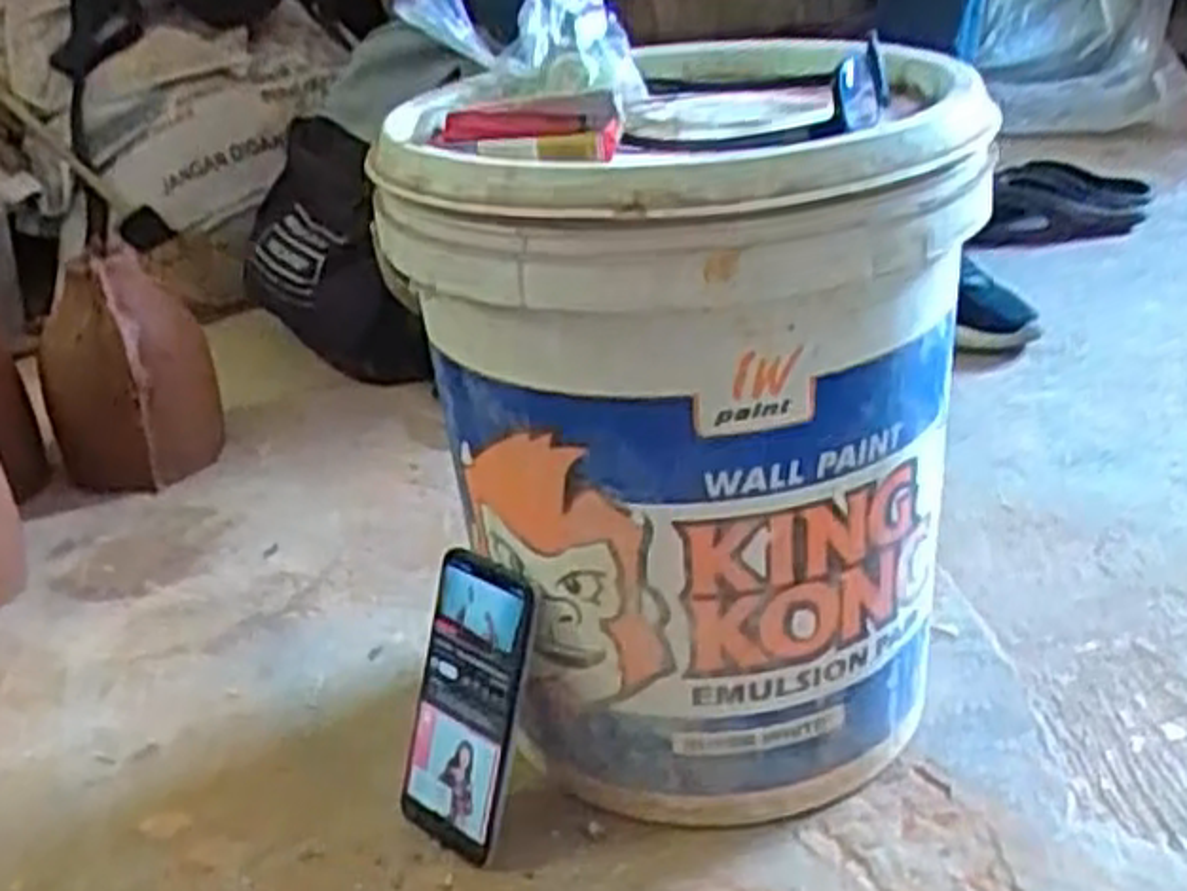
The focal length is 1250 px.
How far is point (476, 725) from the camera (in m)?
0.69
